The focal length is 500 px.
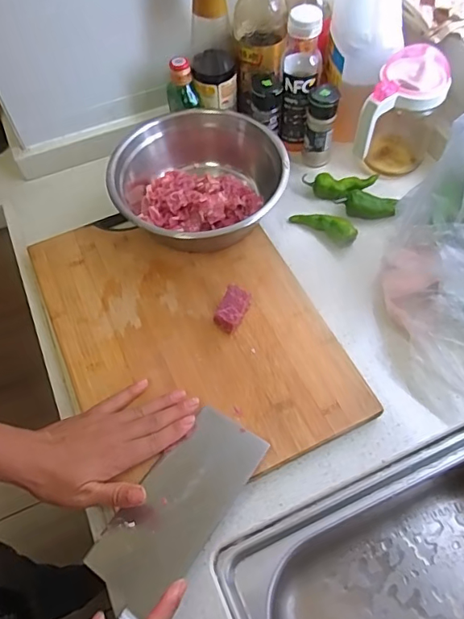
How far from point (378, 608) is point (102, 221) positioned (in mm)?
597

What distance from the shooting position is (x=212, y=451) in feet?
1.548

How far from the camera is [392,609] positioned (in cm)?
60.4

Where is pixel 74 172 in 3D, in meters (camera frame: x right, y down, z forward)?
(-0.232, -0.203, 0.732)

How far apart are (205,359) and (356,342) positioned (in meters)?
0.174

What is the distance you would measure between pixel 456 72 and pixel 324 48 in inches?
6.91

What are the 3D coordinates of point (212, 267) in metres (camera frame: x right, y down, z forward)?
(-0.024, -0.050, 0.602)

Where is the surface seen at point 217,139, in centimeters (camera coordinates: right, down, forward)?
(-2.0, -22.4, 65.6)

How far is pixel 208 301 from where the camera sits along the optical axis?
1.886ft

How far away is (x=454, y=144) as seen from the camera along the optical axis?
0.501 meters

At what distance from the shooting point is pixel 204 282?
59.2 centimetres

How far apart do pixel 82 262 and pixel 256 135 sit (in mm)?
265

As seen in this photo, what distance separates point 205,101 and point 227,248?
8.43 inches

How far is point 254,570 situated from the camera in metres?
0.469

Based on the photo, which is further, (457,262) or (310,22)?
(310,22)

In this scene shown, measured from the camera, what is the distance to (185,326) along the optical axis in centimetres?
56.1

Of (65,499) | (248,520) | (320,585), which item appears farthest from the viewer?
(320,585)

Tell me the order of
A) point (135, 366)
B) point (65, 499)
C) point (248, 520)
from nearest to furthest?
point (65, 499) < point (248, 520) < point (135, 366)

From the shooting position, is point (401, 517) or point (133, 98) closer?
point (401, 517)

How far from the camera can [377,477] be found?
0.503 meters

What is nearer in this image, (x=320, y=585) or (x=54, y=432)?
(x=54, y=432)

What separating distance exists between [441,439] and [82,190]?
574 millimetres

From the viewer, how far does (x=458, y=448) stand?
0.523m
